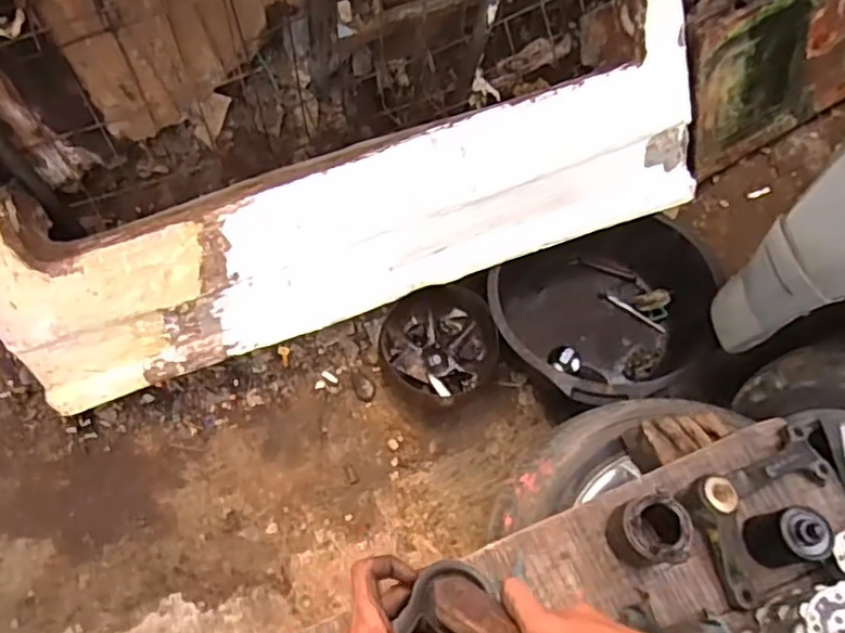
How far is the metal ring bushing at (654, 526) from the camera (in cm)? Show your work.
Edge pixels: (605, 531), (694, 530)
True span ≈ 10.3 cm
Apparent span = √((694 − 605)² + (531 − 530)²) = 89 px
Focal length ≈ 670 px
Depth = focal length × true span / apparent span = 670 × 10.3 / 89 = 77.5 cm
